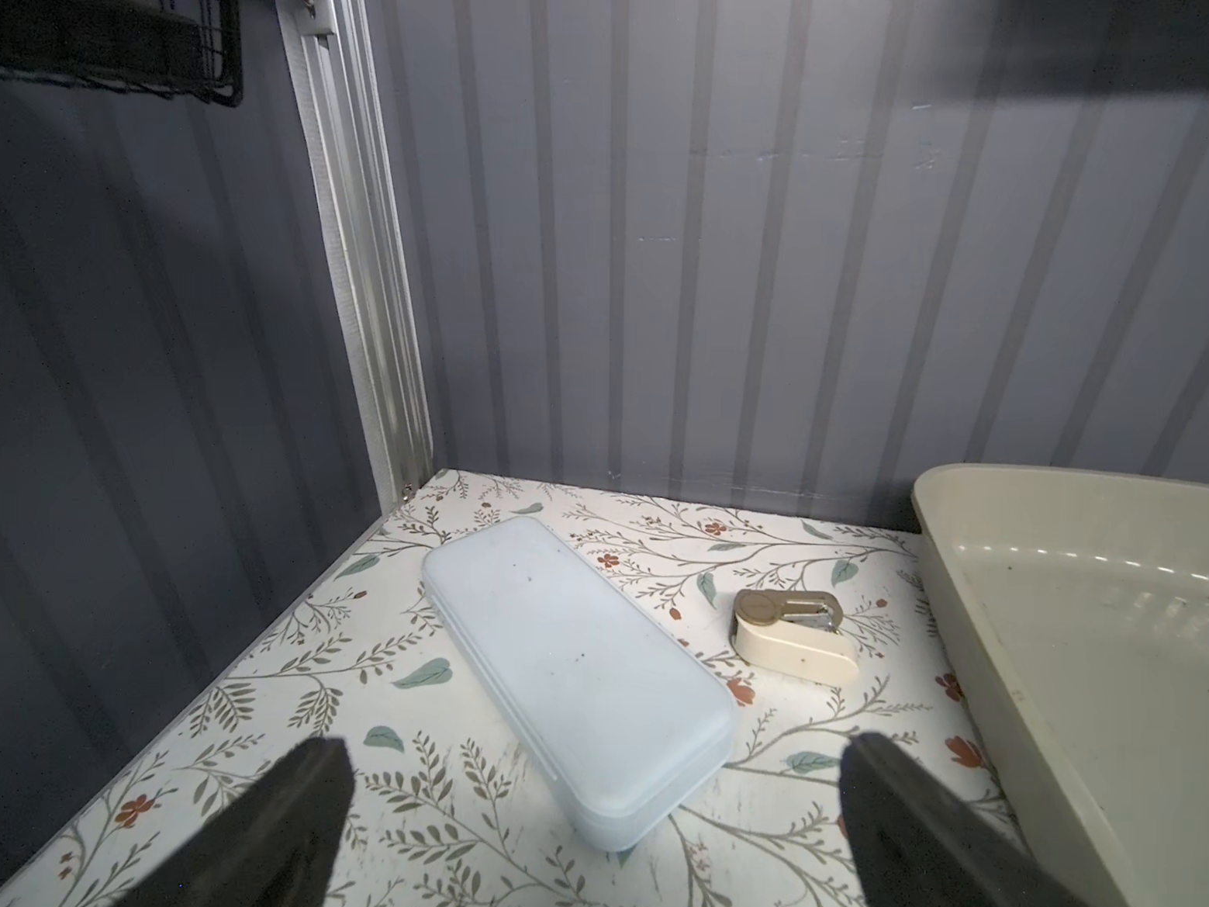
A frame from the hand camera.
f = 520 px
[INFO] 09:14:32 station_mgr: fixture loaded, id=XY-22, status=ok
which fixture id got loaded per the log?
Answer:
The loaded fixture id is XY-22.
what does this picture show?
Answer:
A gripper's view of a floral-patterned surface in a grey-walled corner, with a light blue case and a small cream and brown device lying on it next to a big beige tray.
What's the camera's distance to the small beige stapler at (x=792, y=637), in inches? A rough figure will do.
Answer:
11
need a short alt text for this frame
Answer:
Pale blue case and small cream gadget on a floral surface beside a beige tray, seen between two dark gripper fingers.
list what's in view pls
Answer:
A pale blue case, a small cream and brown stapler-like gadget, a beige tray, a black wire basket, a metal corner post, two blurry dark gripper fingers, a floral surface and grey striped walls.
